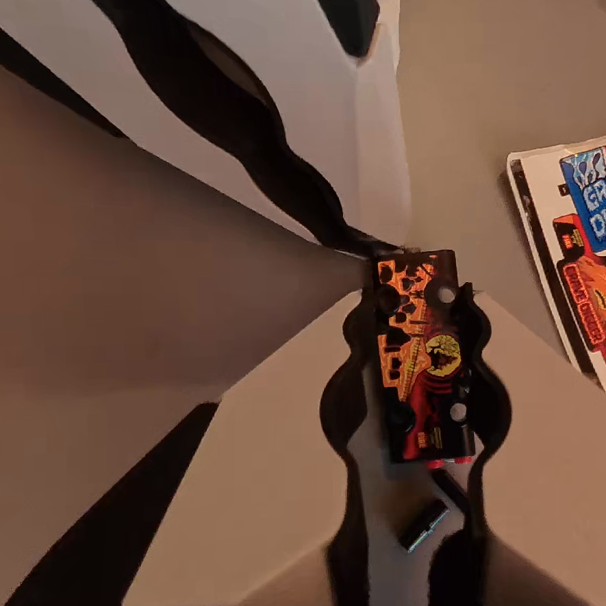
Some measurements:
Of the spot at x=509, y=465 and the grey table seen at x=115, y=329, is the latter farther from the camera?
Yes
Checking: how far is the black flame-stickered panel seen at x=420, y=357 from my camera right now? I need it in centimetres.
14.3 cm
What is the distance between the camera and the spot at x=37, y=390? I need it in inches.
6.1 in
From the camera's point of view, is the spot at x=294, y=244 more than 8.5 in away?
No
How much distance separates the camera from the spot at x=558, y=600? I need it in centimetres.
5.7 cm
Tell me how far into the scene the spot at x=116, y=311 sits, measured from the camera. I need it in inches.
6.2 in
